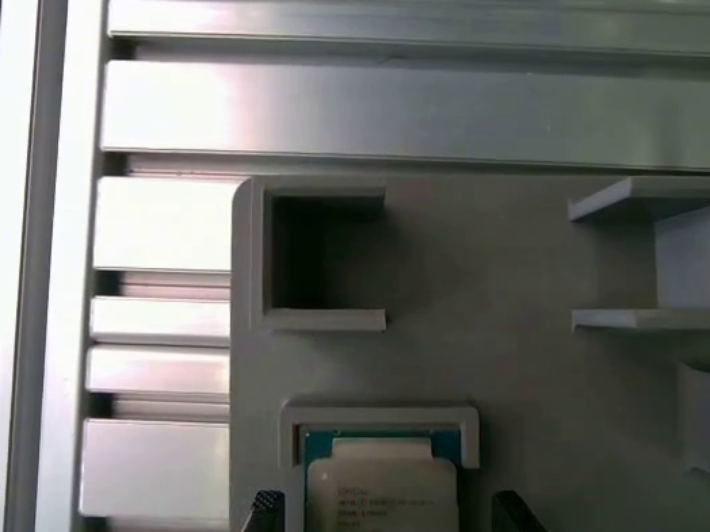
Query: Can you estimate how far the spot at pixel (596,395) is from the grey fixture plate at (515,391)?
Result: 26 mm
Query: Any idea how far the spot at pixel (282,498) is from the spot at pixel (65,282)?
Result: 101 mm
Query: In this photo, does the spot at pixel (283,325) lie less than 200 mm from the point the shot was taken from?
Result: yep
Query: Depth of the grey fixture plate at (515,391) from the viewer?
Result: 165 mm
Query: How far back from the lens is the spot at pixel (596,395)?
Result: 165 mm
Query: How much is the distance from the spot at pixel (251,482) to the spot at pixel (283,325)?
Result: 64 mm
Query: Find the distance between the spot at pixel (65,282) and the camera.
Result: 178 mm
